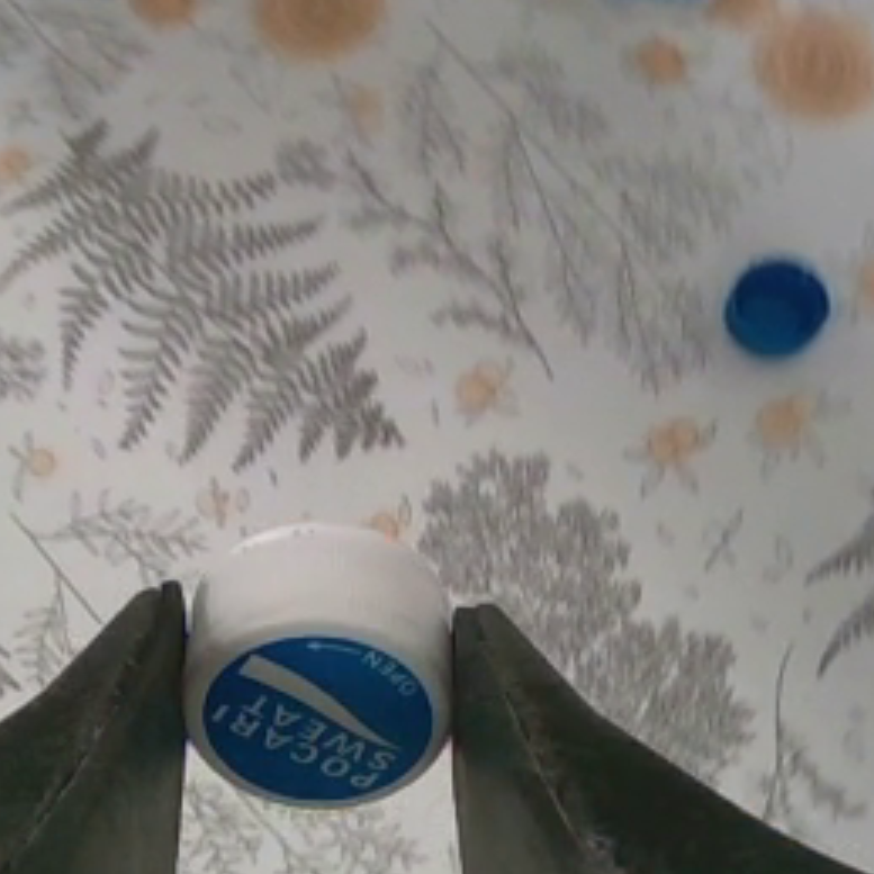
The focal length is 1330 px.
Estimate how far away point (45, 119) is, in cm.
46.3
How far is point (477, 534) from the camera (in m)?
0.411
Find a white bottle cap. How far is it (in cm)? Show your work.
Position in the image: (318, 629)
Opposite edges: (317, 528), (317, 804)
Apparent size = 804 - 528 = 276 px
Real size ≈ 3.0 cm
Distance from the camera = focal length * real size / apparent size = 1330 * 3.0 / 276 = 14.5 cm
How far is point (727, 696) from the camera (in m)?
0.392
